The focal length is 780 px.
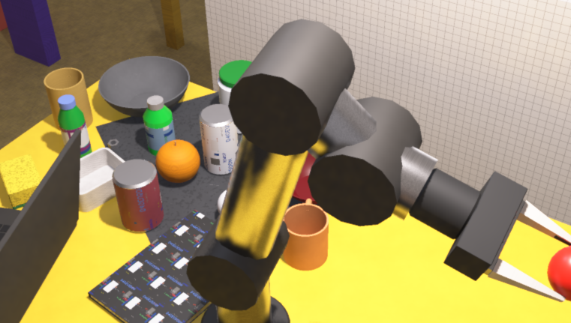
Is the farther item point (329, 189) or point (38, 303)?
point (38, 303)

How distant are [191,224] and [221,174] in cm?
14.3

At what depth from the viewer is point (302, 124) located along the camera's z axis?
78.7cm

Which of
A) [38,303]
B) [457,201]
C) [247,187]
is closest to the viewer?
[457,201]

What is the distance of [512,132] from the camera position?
65.48 inches

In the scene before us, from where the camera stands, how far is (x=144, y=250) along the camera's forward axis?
1296 mm

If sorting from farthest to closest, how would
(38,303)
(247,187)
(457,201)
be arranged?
1. (38,303)
2. (247,187)
3. (457,201)

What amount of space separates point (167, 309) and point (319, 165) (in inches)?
18.64

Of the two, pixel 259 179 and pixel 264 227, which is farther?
pixel 264 227

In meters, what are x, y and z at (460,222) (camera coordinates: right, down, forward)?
(0.190, 0.067, 0.842)

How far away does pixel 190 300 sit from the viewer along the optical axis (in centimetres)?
121.4

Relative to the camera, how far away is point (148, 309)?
3.945ft

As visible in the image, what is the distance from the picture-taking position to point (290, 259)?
127.0cm

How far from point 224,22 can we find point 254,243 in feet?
3.584

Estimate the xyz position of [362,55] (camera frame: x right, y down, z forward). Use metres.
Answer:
(0.176, -0.243, 1.770)

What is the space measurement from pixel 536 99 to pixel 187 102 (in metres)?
0.720

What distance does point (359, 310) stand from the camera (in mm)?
1209

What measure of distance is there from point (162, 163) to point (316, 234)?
1.115 ft

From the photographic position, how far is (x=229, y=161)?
4.701ft

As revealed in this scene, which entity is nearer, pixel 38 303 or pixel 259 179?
pixel 259 179

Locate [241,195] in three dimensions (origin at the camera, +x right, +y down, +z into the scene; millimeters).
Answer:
(-51, 40, 917)

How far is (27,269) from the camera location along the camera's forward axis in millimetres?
1162

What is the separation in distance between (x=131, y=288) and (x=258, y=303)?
26.4cm
